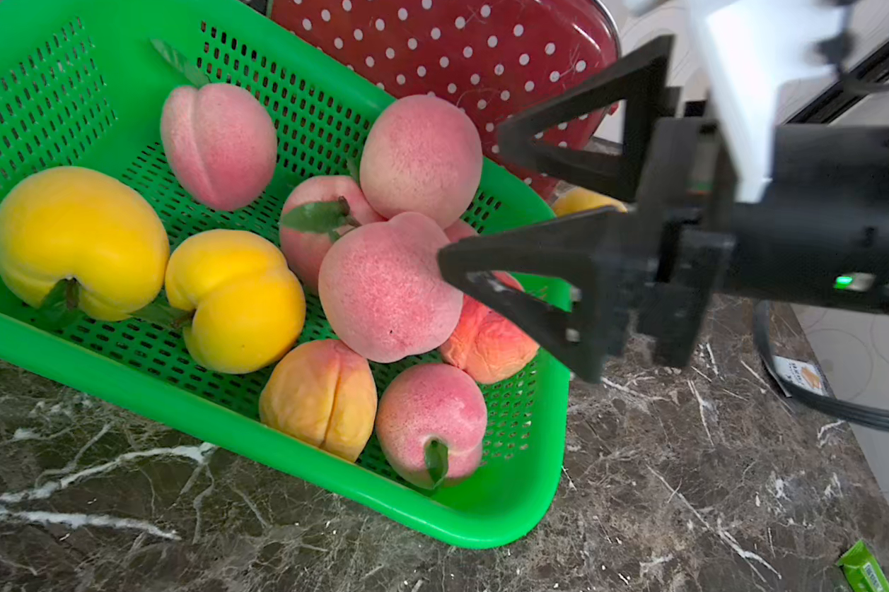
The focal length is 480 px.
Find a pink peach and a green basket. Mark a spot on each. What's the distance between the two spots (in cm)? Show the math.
Pink peach: at (217, 129), depth: about 30.6 cm
Green basket: at (42, 88), depth: about 27.9 cm
Difference across the image: about 9.2 cm
Depth difference = 30.6 - 27.9 = 2.7 cm
Distance = sqrt(difference across the image^2 + depth difference^2) = sqrt(9.2^2 + 2.7^2) = 9.6 cm
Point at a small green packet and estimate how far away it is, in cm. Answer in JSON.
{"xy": [858, 565], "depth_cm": 49.9}
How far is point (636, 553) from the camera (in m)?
0.405
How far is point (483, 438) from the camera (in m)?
0.314
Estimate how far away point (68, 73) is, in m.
0.292
